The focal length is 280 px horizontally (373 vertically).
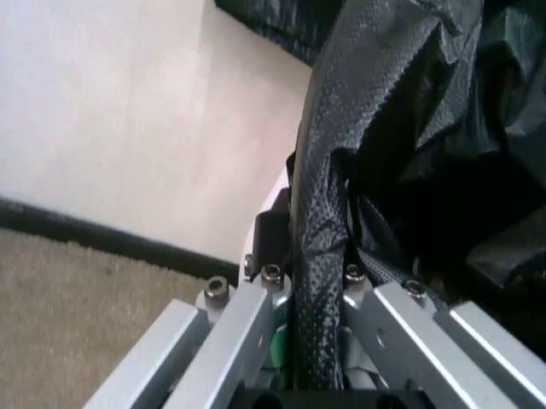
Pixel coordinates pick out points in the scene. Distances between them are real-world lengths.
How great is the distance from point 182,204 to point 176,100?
153 mm

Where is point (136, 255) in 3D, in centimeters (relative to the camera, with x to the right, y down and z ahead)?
(-26.4, 7.2, 54.2)

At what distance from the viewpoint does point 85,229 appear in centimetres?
50.0

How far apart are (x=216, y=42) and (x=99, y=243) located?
0.368 m

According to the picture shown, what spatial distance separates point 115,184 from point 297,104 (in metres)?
0.314

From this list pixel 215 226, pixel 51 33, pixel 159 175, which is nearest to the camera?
pixel 51 33

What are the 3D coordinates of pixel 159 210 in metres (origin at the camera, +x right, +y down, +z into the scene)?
(-0.201, 0.006, 0.497)

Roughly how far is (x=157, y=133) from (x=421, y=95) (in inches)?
15.35

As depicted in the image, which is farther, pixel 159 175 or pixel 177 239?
pixel 177 239

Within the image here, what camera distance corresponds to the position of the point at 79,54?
0.348m

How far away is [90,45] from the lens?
1.124ft

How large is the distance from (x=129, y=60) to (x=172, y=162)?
5.04 inches

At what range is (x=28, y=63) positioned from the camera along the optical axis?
13.74 inches

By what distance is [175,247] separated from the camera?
1.799 feet

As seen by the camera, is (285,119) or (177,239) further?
(177,239)

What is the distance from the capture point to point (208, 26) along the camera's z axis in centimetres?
34.4

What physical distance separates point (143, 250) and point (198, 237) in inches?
4.25

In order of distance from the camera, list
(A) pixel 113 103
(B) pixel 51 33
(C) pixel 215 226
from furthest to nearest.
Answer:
(C) pixel 215 226
(A) pixel 113 103
(B) pixel 51 33

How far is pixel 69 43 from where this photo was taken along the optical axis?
0.339 metres

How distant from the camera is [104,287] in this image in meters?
0.496

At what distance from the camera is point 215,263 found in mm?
578

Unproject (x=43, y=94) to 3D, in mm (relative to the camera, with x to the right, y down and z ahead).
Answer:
(-309, -114, 371)
